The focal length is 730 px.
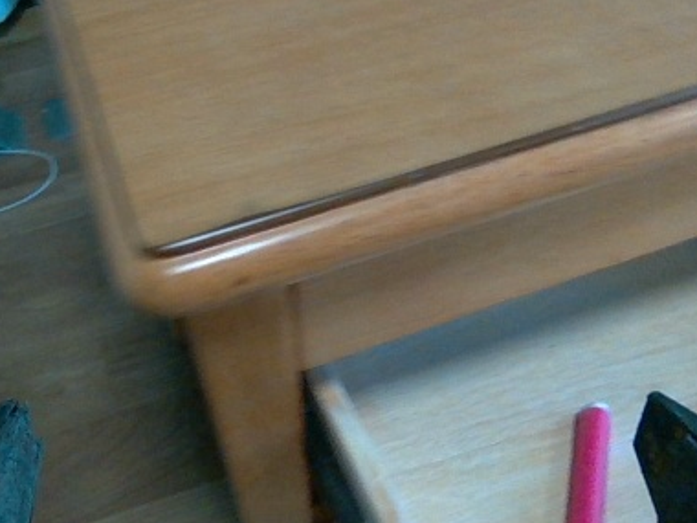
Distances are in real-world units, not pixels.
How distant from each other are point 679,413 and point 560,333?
1.151ft

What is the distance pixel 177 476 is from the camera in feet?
2.315

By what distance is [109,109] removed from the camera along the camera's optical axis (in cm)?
26.4

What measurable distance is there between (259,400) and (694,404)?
0.249 metres

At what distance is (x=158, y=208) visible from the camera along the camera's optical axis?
22.5 cm

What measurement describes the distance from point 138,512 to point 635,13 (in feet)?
1.947

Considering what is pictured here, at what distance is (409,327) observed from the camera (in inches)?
11.79

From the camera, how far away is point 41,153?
1.040m

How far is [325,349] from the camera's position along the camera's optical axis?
0.942ft

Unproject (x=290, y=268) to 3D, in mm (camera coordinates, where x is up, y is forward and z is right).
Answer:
(-2, 223, -18)

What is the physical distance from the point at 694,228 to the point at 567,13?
106 millimetres

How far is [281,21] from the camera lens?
30.5 centimetres

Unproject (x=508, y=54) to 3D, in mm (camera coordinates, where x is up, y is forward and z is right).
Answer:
(77, 285, 59)

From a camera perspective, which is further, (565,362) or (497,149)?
(565,362)

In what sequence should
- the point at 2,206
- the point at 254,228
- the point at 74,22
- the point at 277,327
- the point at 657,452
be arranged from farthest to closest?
the point at 2,206 → the point at 74,22 → the point at 277,327 → the point at 254,228 → the point at 657,452

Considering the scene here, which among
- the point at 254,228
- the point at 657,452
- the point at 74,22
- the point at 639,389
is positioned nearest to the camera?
the point at 657,452

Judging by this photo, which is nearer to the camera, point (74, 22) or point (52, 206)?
point (74, 22)

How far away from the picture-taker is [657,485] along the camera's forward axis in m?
0.099

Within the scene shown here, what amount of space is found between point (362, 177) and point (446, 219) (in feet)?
0.099

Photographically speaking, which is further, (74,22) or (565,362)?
(565,362)

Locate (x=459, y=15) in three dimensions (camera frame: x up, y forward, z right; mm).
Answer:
(99, 306, 44)

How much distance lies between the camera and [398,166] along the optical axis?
0.777 ft

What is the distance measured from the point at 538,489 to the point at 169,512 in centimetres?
42.2
